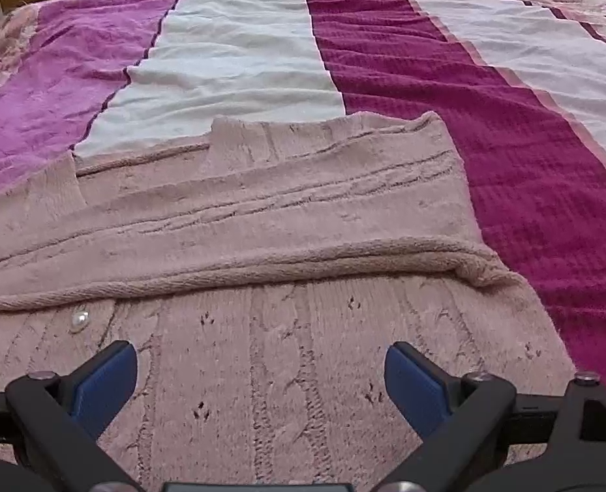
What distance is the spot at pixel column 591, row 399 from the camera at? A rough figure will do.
3 inches.
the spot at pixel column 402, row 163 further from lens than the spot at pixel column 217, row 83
No.
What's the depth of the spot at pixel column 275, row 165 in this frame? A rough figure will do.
14 inches.
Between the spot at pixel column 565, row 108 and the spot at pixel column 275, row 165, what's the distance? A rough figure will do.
10 inches.
